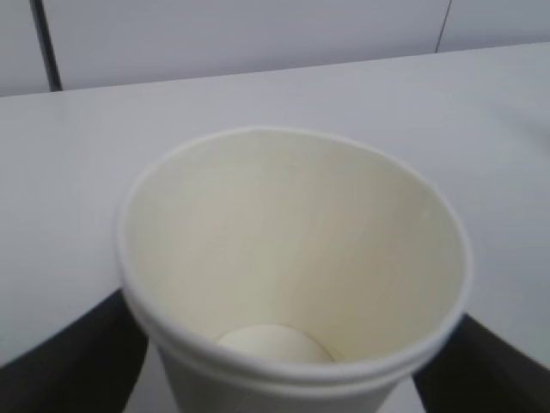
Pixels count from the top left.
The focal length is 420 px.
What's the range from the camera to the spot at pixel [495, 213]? approx. 23.4 cm
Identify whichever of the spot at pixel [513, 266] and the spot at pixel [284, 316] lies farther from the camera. the spot at pixel [513, 266]
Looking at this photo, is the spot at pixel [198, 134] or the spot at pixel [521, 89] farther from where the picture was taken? the spot at pixel [521, 89]
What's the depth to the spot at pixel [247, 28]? approx. 35.7 cm
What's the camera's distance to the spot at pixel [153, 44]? approx. 32.7 cm
